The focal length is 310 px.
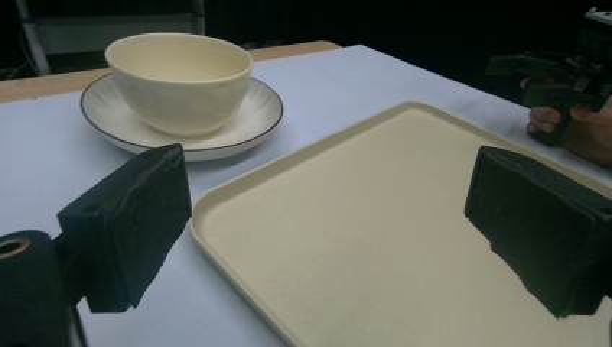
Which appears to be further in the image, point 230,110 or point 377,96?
point 377,96

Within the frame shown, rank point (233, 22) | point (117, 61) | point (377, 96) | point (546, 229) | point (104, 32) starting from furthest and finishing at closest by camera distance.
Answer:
point (233, 22) > point (104, 32) > point (377, 96) > point (117, 61) > point (546, 229)

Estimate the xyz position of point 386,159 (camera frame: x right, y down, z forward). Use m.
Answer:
(0.085, -0.014, 0.327)

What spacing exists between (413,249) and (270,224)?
0.11 metres

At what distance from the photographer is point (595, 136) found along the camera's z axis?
40.4 cm

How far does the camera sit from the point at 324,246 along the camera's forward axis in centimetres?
21.9

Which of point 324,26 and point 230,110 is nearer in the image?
point 230,110

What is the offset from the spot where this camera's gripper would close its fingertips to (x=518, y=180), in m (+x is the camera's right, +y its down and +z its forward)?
(0.042, -0.005, -0.036)

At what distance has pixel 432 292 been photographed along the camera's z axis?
0.665 ft

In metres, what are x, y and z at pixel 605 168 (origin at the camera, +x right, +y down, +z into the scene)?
(0.400, -0.006, 0.412)

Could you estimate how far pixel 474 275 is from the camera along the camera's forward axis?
0.725ft

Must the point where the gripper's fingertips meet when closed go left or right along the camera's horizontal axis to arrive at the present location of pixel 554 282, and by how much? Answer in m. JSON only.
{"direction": "right", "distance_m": 0.044}

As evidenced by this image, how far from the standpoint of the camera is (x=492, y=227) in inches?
3.30

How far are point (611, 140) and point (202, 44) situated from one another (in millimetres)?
511

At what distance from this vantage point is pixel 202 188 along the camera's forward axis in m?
0.25

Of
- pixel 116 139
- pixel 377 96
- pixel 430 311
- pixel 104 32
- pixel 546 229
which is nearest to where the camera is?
pixel 546 229

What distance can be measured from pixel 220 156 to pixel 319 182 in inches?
3.45

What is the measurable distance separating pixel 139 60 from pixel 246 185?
16.8 cm

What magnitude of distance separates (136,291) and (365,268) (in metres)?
0.17

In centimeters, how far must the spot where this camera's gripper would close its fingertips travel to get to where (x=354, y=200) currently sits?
15.8

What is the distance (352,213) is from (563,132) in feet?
1.19

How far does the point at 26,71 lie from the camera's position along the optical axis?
1.67m

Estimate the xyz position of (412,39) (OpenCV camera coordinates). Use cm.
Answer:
(33.5, -41.4, 96.7)

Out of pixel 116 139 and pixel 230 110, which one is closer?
pixel 116 139

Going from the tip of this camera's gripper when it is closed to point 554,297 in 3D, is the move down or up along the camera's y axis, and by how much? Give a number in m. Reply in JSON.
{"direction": "down", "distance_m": 0.020}

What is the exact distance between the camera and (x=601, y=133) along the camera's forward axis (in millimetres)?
400

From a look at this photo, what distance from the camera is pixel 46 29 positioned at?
139.8 centimetres
